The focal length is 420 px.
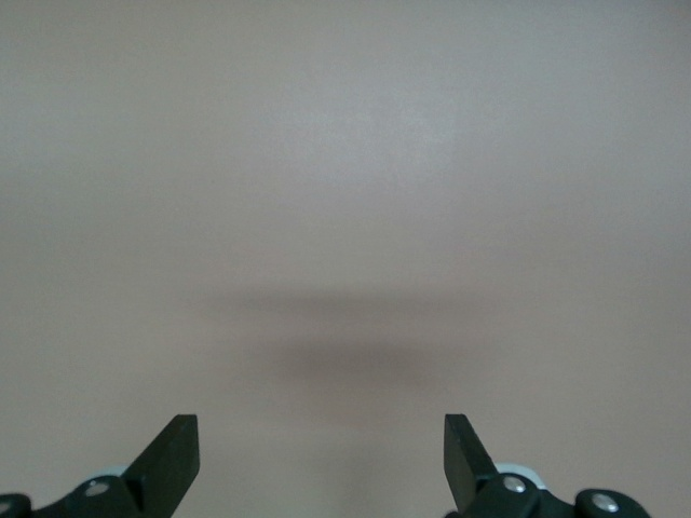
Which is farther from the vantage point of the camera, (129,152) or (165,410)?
(165,410)

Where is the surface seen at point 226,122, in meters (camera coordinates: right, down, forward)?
(-0.162, -0.186, 0.550)

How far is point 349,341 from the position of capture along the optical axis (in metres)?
0.58

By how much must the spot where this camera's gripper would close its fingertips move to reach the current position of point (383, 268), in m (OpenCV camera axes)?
(0.058, -0.056, 0.405)

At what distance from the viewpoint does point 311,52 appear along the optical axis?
53.3cm

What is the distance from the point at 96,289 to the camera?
58.8cm

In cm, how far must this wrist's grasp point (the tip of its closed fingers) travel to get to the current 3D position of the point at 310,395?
45.4

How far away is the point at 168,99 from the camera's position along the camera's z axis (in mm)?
548

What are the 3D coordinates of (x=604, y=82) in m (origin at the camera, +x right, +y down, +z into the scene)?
(0.323, -0.230, 0.525)

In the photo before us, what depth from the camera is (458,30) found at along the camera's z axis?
1.717 feet

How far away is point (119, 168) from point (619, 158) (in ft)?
2.17

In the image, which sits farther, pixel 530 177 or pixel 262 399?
pixel 262 399

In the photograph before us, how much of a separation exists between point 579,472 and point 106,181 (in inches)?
30.79

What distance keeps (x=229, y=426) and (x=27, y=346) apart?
0.32 metres

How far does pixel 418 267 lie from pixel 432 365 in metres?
0.14

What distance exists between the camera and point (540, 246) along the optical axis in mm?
557

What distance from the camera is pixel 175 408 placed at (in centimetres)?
60.9

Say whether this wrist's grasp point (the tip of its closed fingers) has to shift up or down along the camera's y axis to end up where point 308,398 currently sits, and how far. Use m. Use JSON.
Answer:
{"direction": "down", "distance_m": 0.131}

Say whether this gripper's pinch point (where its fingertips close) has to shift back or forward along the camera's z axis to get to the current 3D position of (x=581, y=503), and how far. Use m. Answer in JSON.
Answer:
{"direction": "back", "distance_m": 0.067}

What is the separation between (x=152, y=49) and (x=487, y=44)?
431 millimetres

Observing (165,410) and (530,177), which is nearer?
(530,177)

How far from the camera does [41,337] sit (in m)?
0.60

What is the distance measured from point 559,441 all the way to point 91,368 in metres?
0.69

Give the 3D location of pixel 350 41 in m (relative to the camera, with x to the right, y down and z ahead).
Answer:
(0.002, -0.283, 0.530)

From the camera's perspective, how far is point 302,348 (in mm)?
589
